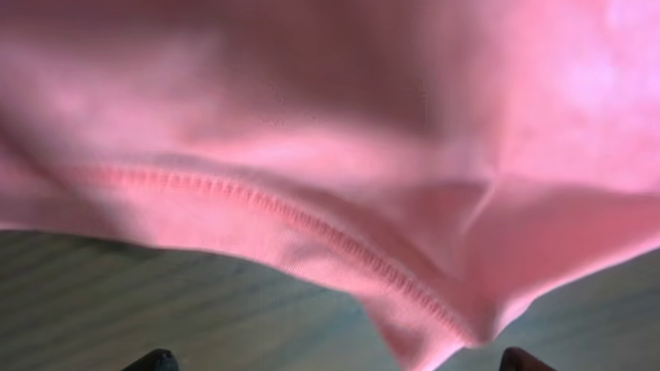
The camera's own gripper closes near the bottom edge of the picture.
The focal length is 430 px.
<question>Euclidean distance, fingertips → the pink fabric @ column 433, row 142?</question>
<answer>The pink fabric lies roughly 0.06 m from the fingertips.</answer>
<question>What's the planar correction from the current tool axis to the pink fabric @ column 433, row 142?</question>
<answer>To line the gripper up with the pink fabric @ column 433, row 142 in its own frame, it should move 0.02 m right and 0.04 m up.</answer>
